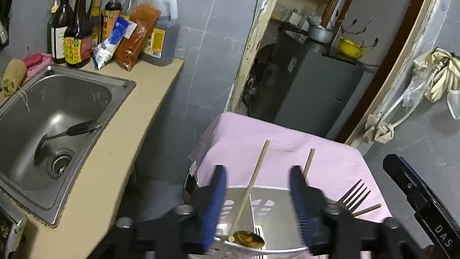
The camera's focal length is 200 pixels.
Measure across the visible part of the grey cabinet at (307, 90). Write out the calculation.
Actual size: about 70.2 cm
Endpoints: (263, 69), (344, 108)
Size in the image = sqrt((344 - 263)^2 + (108 - 69)^2) = 90 px
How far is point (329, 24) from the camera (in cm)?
180.2
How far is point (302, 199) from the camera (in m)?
0.09
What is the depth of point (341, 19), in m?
1.66
